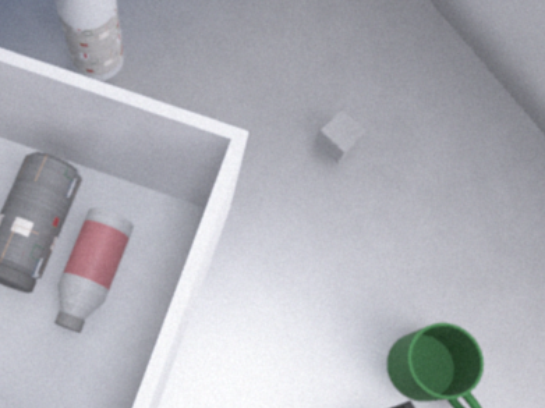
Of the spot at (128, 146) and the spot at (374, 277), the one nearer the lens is the spot at (128, 146).
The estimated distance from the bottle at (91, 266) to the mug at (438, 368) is 39 centimeters.
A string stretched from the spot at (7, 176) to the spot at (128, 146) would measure 19 centimeters.
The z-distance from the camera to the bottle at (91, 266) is 74 centimeters.
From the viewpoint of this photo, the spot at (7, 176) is 81 centimeters away.
